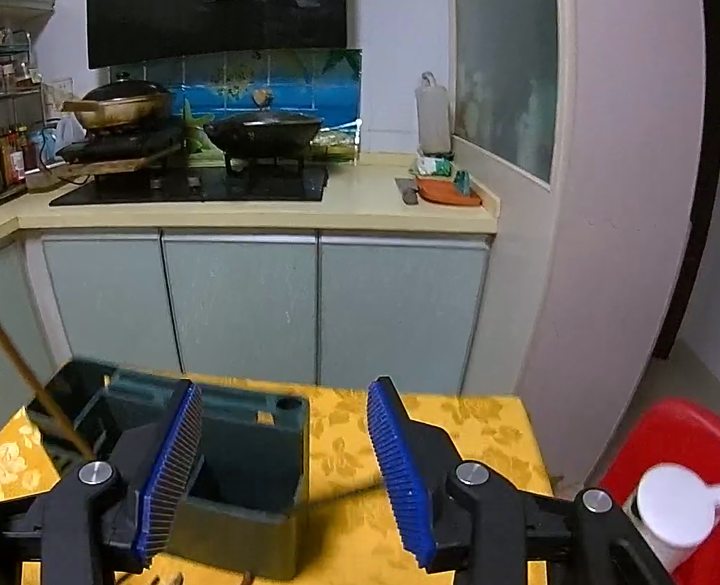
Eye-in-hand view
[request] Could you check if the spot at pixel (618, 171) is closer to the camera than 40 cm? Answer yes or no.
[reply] no
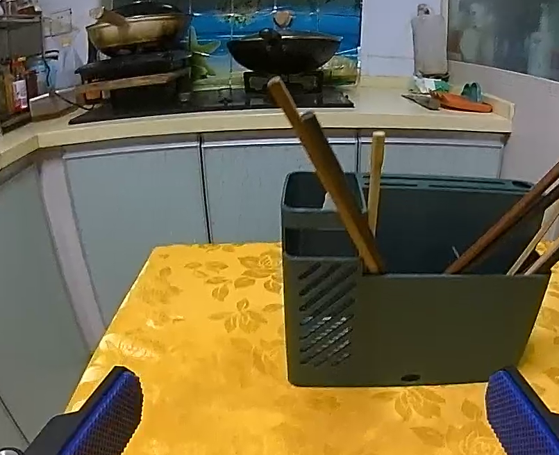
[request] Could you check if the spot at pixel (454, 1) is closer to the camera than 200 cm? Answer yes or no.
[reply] yes
